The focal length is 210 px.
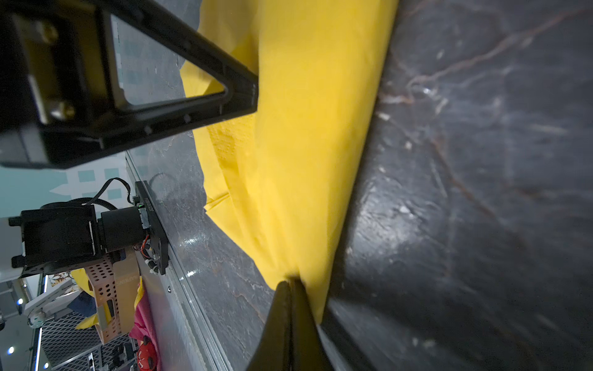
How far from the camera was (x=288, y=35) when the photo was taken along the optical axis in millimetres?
72

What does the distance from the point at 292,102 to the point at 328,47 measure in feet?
0.07

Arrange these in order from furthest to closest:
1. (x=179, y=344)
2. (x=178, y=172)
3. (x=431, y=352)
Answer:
(x=179, y=344) > (x=178, y=172) > (x=431, y=352)

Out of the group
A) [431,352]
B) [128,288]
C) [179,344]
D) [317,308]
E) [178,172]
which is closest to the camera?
[431,352]

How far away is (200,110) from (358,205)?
7.4 centimetres

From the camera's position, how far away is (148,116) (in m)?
0.08

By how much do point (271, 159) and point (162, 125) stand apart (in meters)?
0.05

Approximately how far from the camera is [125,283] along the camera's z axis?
589mm

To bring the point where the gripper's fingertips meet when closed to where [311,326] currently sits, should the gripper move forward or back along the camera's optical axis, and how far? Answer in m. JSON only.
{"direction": "back", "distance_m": 0.027}

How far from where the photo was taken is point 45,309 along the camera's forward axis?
2.685 ft

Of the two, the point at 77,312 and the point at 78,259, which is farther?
the point at 77,312

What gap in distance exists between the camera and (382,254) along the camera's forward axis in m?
0.07

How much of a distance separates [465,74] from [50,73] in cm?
11.6

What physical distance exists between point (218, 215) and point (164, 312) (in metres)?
0.38

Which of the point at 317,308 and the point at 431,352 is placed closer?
the point at 431,352

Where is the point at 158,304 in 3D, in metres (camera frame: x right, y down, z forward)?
(-0.278, 0.250, 0.434)

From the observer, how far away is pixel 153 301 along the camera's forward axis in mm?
489

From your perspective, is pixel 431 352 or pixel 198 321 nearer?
pixel 431 352

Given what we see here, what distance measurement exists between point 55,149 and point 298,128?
0.08m

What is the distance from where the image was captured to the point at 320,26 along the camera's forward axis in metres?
0.06

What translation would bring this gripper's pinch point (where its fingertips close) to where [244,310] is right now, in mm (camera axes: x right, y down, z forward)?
(-32, 36, 51)

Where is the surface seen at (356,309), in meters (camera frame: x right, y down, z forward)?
(0.024, 0.046, 0.077)

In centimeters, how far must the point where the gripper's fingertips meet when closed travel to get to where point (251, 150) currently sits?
6.7

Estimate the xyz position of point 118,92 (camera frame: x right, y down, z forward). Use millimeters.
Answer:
(-74, -34, 89)

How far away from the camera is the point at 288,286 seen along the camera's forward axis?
0.285 ft

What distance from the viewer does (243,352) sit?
15.6 centimetres

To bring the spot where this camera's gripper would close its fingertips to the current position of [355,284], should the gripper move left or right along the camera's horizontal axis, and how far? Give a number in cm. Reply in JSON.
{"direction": "right", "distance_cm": 2.5}
